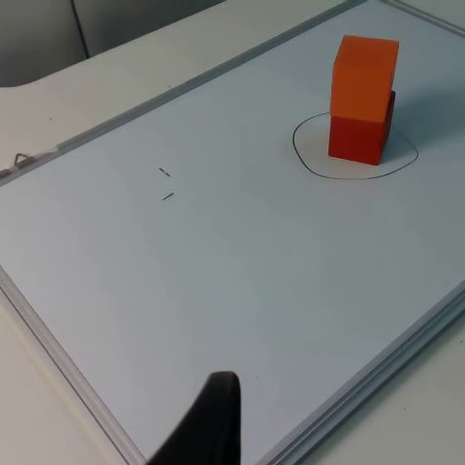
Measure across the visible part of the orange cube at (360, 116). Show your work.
Actual size: about 10.8 cm
Edge pixels: (357, 161), (367, 38)
Size in the image = sqrt((367 - 357)^2 + (161 - 38)^2) = 123 px
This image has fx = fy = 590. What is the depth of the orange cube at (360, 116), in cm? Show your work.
Depth = focal length * actual size / size in the image = 590 * 10.8 / 123 = 51.8 cm
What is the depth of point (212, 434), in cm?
8.8
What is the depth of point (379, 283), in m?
0.472
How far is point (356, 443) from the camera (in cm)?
39.2
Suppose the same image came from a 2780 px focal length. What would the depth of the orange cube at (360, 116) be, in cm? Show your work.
Depth = focal length * actual size / size in the image = 2780 * 10.8 / 123 = 244.1 cm
